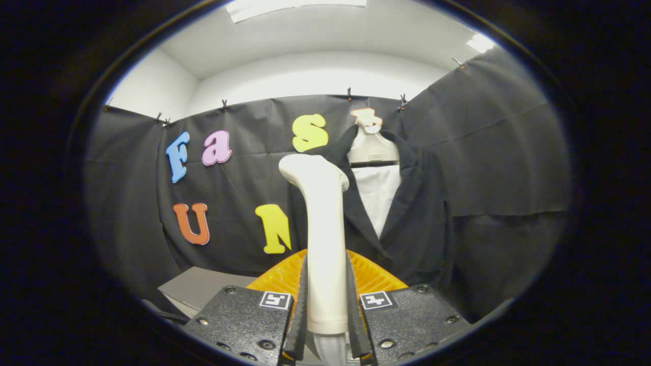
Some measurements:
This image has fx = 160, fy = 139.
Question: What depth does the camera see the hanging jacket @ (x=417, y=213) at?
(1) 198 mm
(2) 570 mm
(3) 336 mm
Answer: (3) 336 mm

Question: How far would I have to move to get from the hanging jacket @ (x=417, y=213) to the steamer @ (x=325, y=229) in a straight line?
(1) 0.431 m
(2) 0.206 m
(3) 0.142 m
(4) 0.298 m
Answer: (4) 0.298 m

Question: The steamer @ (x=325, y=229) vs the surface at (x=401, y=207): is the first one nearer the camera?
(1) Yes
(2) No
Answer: (1) Yes

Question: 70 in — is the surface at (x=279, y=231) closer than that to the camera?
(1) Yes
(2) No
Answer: (1) Yes

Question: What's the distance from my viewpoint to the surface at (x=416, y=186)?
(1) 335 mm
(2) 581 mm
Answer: (1) 335 mm

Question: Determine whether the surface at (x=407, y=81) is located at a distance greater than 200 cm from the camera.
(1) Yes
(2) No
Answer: (2) No

